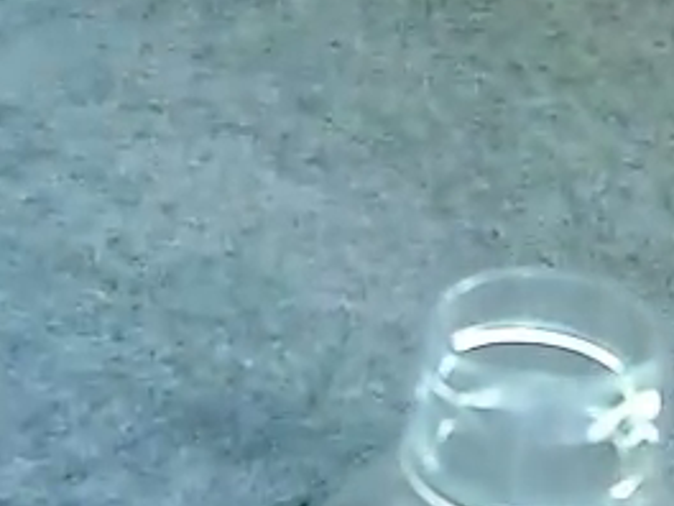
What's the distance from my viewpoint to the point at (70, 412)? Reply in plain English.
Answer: The scene depth at the point at (70, 412) is 26.1 centimetres.
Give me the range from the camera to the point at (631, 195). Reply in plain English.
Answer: Relative to the camera, the point at (631, 195) sits at a depth of 31.2 centimetres.
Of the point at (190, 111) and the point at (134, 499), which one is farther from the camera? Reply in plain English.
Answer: In this photo, of the point at (134, 499) and the point at (190, 111), the more distant one is the point at (190, 111).
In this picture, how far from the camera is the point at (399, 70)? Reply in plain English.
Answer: Measured from the camera, the point at (399, 70) is 34.5 centimetres away.
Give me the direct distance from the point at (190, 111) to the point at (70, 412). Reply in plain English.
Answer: In the real scene, the point at (190, 111) and the point at (70, 412) are separated by 10.2 centimetres, point to point.
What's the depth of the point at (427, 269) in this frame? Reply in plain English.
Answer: The camera is separated from the point at (427, 269) by 29.2 centimetres.
